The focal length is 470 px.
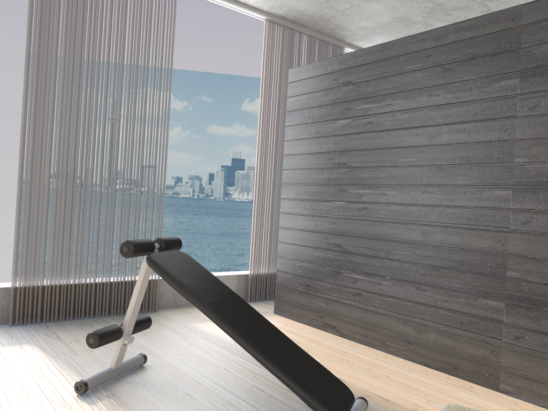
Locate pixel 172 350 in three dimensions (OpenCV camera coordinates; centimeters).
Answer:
(-64, 91, 299)

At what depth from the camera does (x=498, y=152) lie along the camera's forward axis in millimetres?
2677

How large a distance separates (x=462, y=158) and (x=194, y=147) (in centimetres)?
3091

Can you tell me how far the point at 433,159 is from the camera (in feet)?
9.84

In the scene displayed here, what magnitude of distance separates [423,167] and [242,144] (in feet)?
101

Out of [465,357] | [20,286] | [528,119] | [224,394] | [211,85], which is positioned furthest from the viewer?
[211,85]

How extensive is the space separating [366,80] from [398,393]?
83.6 inches

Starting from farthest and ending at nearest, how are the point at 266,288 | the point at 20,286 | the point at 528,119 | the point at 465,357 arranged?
the point at 266,288
the point at 20,286
the point at 465,357
the point at 528,119

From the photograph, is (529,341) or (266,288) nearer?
(529,341)

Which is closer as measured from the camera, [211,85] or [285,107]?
[285,107]

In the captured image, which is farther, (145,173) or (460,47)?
(145,173)

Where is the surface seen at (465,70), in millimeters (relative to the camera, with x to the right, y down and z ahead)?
(1151, -810, 2856)

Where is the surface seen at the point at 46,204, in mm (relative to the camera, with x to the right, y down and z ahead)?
(-1626, -6, 3397)

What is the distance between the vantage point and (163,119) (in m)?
32.5

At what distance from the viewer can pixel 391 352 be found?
3177 millimetres

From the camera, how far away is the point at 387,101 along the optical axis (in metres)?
3.30

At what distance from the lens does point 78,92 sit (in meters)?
3.52

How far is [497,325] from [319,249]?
4.81ft

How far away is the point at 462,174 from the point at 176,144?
31.0 meters

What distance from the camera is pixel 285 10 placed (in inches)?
174

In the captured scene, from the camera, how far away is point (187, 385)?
244 centimetres

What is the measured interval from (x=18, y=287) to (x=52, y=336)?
48 cm

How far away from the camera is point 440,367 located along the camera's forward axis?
114 inches
